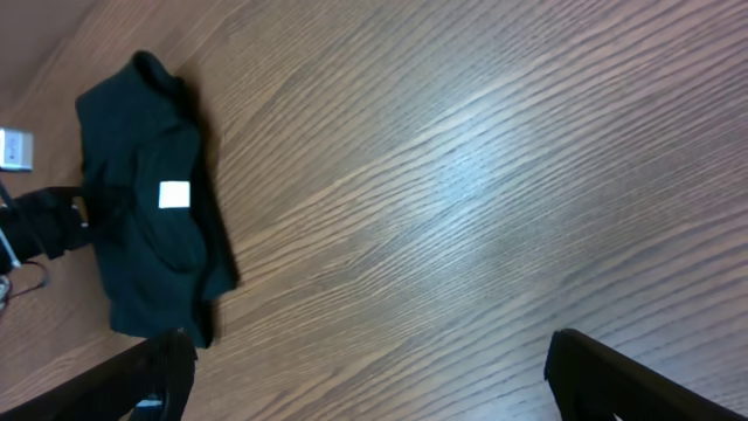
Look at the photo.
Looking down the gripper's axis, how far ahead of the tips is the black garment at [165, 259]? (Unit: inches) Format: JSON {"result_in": 11.5}
